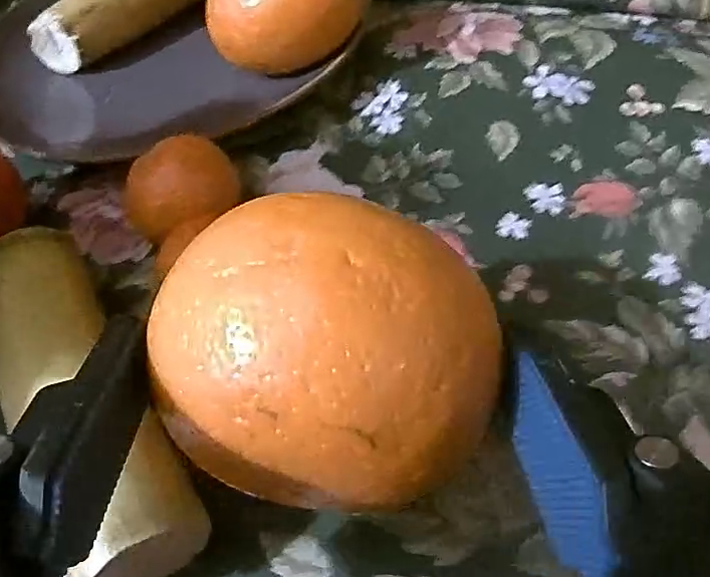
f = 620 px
**Question:** What's the depth of the big orange at (325, 348) in this frame? If something is missing from the image, reply "null".
**Answer:** Maybe 8.9 cm.

**Question:** Find the floral cloth and give the pixel. If something is missing from the image, reply "null".
**Answer:** (687, 213)

